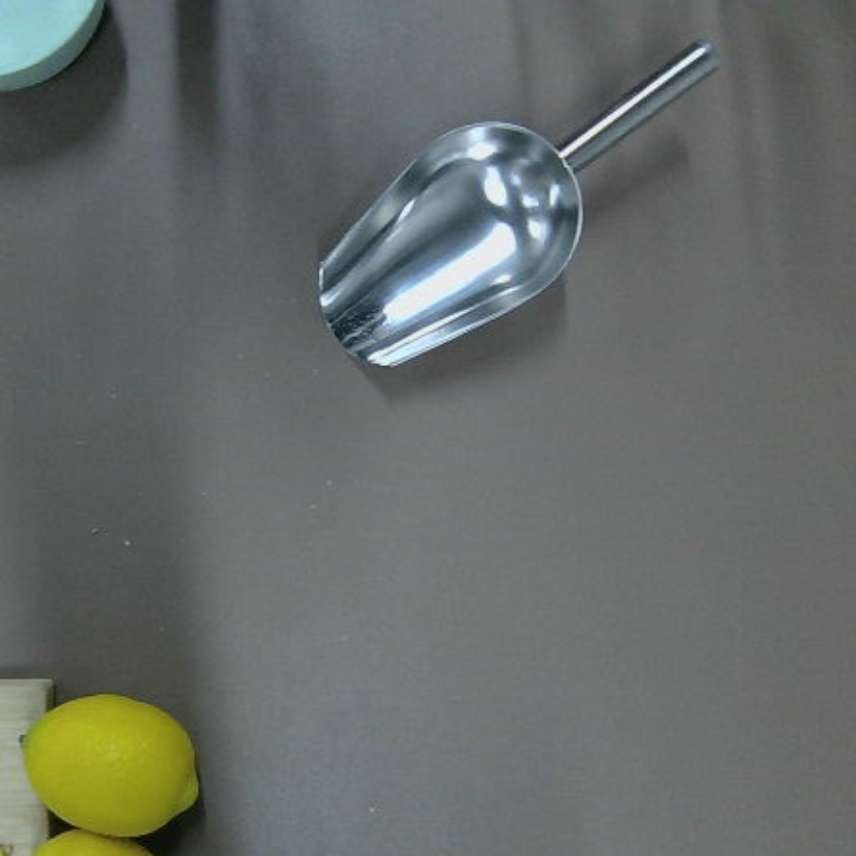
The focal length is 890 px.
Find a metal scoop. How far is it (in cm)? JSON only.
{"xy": [472, 231], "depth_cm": 47.7}
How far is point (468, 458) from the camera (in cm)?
49.3
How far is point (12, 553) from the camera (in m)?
0.494
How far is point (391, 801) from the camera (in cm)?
48.3
